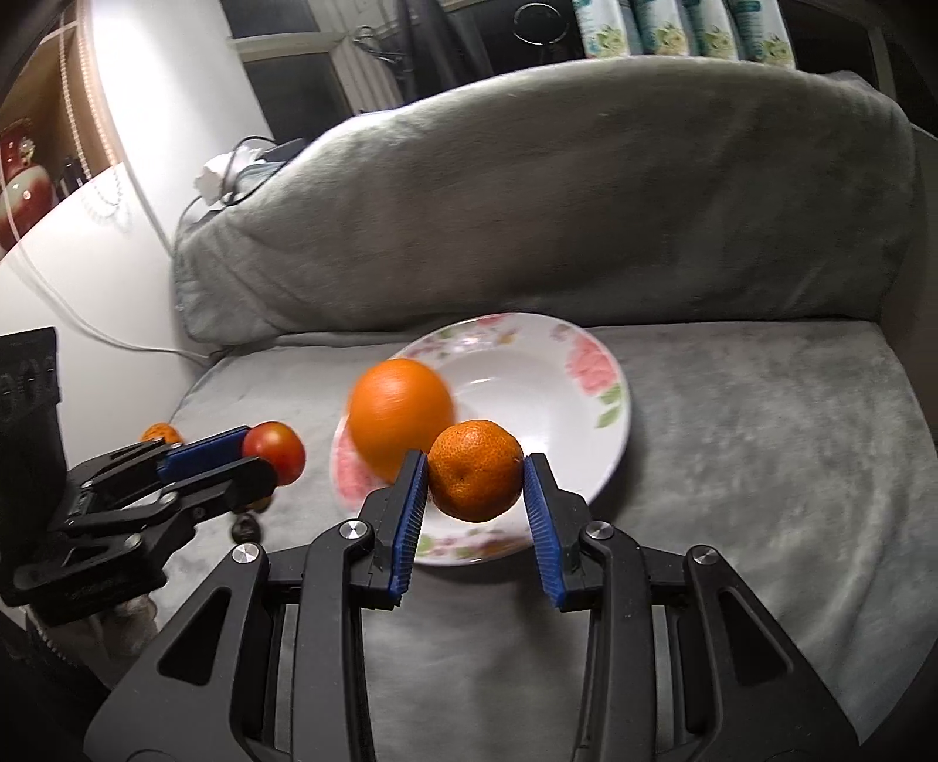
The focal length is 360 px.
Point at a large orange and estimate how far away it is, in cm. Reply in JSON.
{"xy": [398, 405], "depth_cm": 18.0}
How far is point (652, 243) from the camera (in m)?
0.210
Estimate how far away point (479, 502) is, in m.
0.115
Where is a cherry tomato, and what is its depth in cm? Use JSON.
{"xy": [271, 440], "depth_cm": 14.0}
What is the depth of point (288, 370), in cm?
37.0
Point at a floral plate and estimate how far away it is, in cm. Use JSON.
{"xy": [532, 374], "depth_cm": 23.5}
